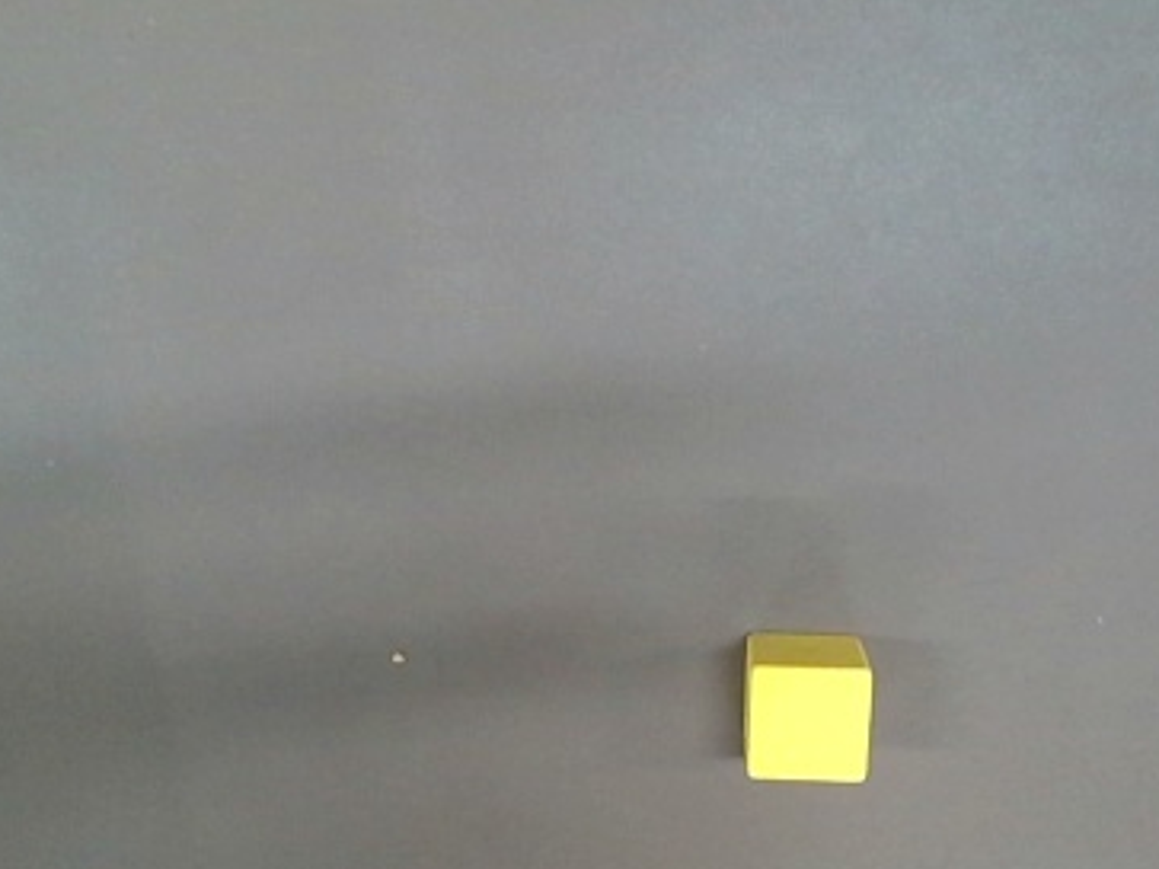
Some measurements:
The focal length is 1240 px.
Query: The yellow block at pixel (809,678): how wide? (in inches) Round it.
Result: Best guess: 2 inches.
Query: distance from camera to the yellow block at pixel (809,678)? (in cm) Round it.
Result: Close to 51 centimeters.
